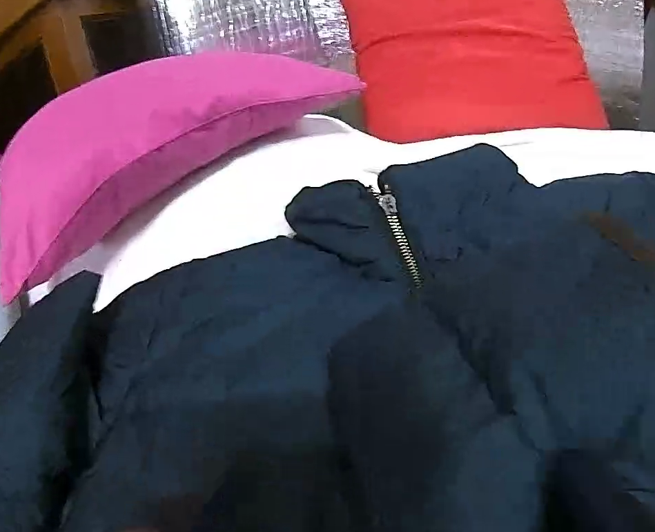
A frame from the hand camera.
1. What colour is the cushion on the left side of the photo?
Bright pink
2. Please compare the point near (139, 139) and the red pillow near (471, 49) and say which is nearer to the camera. Use a full sentence.
When the point near (139, 139) and the red pillow near (471, 49) are compared by distance to the camera, the closer is the point near (139, 139).
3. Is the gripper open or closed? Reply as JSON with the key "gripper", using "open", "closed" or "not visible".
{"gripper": "not visible"}
4. Where along the depth axis is the white blanket near (609, 154), counting from the camera? Answer in inches. Use a full sentence.
From the lens, the white blanket near (609, 154) is about 15.8 inches away.
5. How far do you reckon the point near (139, 139) is from the red pillow near (471, 49)? Answer in inches. Use a full sentence.
The segment joining the point near (139, 139) and the red pillow near (471, 49) has a length of 19.9 inches.
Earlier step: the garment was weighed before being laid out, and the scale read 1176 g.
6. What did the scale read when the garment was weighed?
1176 g
7. How far into the scene is the point at (266, 378), counting from the camera? Answer in inches. Use a full sentence.
The point at (266, 378) sits 8.3 inches from the camera.
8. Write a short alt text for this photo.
A dark zip-up garment lies spread out on a white surface with two bright cushions behind it.
